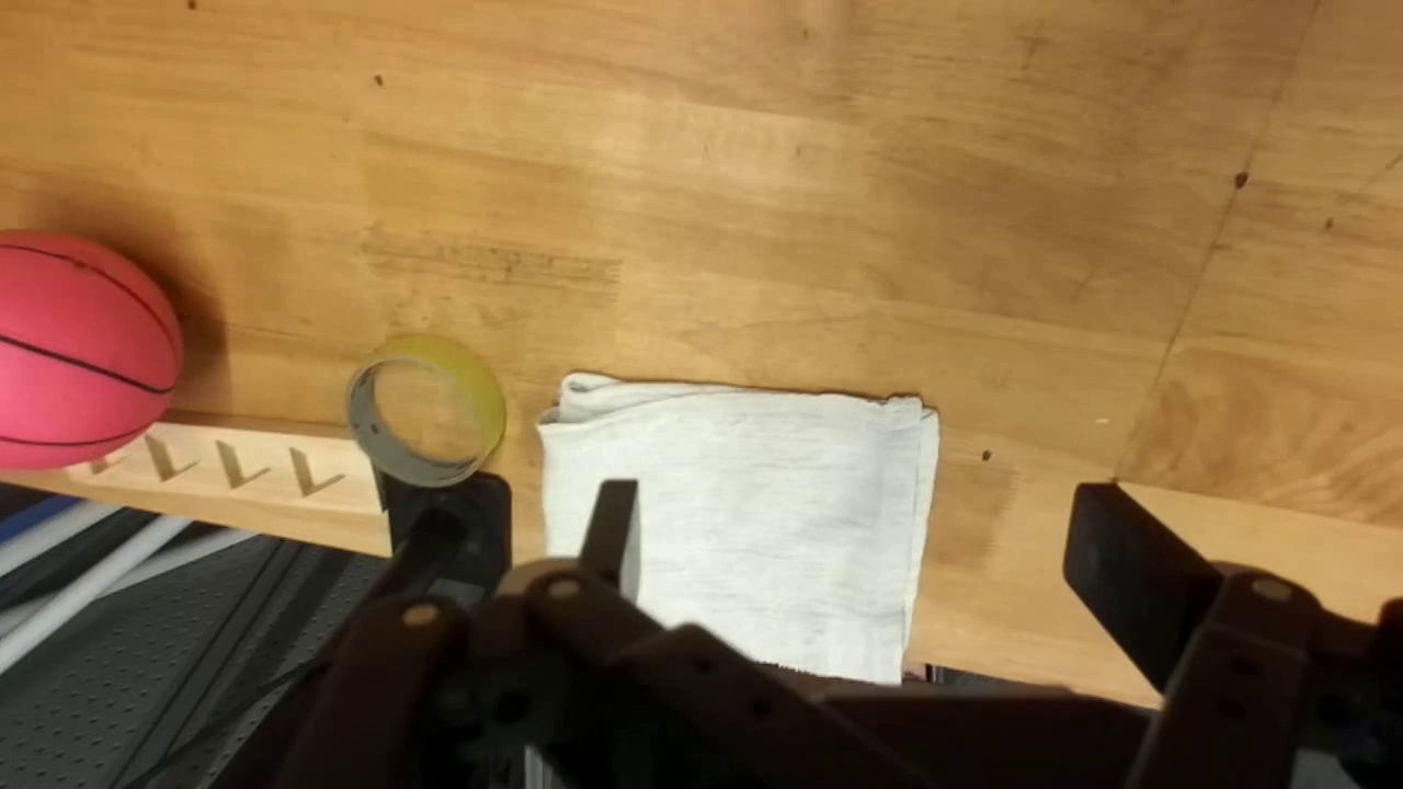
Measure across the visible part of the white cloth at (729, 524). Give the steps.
Real size ≈ 21.2 cm
Opposite edges: (544, 507), (924, 542)
Apparent size = √((924 − 544)² + (542 − 507)²) = 382 px
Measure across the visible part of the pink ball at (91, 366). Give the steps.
Real size ≈ 10.4 cm
Opposite edges: (91, 242), (91, 459)
Apparent size = 459 − 242 = 217 px
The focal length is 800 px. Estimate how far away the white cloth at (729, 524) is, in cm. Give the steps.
Depth = focal length × real size ÷ apparent size = 800 × 21.2 ÷ 382 = 44.4 cm
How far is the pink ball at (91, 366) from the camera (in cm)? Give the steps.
Depth = focal length × real size ÷ apparent size = 800 × 10.4 ÷ 217 = 38.3 cm
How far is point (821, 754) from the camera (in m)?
0.076
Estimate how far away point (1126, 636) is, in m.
0.141
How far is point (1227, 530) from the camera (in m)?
0.411
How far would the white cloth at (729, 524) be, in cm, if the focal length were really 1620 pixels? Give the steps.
Depth = focal length × real size ÷ apparent size = 1620 × 21.2 ÷ 382 = 89.9 cm
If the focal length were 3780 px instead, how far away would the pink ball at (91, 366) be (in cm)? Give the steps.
Depth = focal length × real size ÷ apparent size = 3780 × 10.4 ÷ 217 = 181.2 cm
